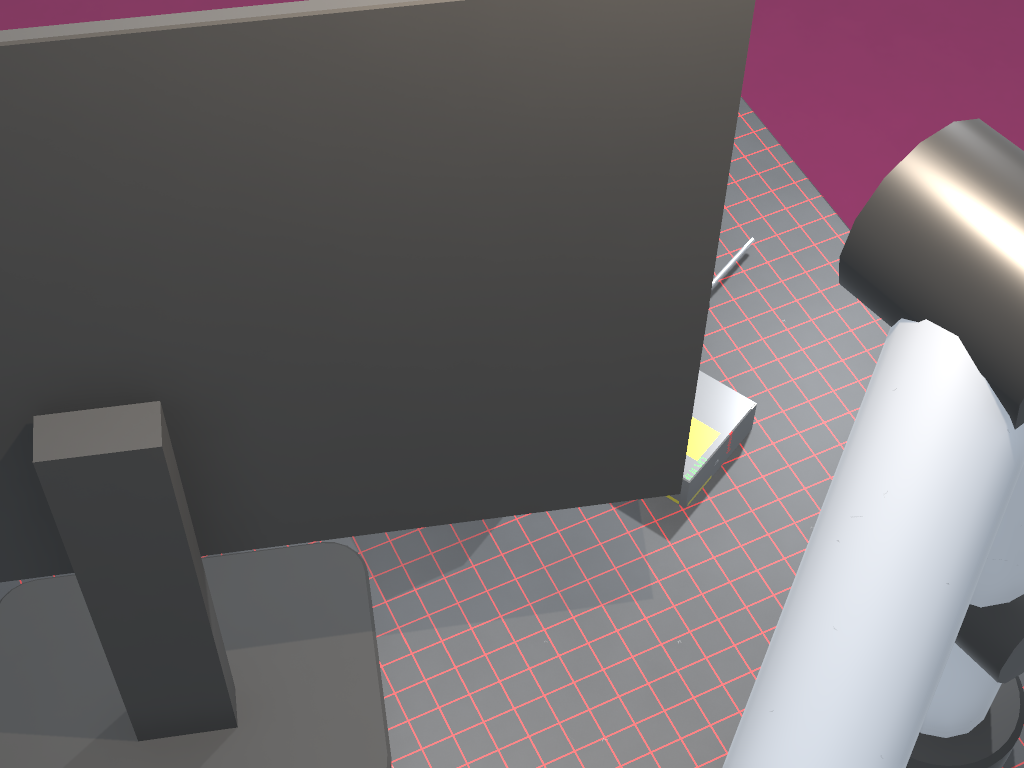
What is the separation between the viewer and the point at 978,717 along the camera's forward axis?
0.914 m

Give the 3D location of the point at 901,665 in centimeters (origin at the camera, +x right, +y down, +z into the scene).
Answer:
(12.9, 9.3, 56.3)

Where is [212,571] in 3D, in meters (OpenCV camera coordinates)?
(-0.178, 0.111, 1.011)

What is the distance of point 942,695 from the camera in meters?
0.887

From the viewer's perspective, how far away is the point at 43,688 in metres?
0.963

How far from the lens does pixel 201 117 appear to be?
2.054 ft

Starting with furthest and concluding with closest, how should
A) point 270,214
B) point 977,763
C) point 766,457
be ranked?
1. point 766,457
2. point 977,763
3. point 270,214

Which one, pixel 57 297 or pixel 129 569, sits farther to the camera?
pixel 129 569

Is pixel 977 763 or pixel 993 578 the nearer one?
pixel 993 578

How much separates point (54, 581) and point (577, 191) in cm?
47.6

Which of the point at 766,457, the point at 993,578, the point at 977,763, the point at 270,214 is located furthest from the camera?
the point at 766,457

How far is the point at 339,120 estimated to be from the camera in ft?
2.094

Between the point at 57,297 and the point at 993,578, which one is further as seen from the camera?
the point at 993,578

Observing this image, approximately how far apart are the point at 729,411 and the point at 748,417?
14 mm

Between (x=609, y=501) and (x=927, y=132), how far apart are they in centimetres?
159.6

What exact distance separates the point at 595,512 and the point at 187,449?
337 millimetres

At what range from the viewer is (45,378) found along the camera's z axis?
2.390 feet

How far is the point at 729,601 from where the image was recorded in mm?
1012

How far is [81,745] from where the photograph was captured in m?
0.942

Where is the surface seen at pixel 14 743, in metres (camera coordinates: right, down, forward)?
(-0.275, 0.199, 0.943)

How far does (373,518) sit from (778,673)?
0.319 m

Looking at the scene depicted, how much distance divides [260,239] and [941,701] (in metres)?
0.448

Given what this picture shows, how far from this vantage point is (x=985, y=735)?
922mm
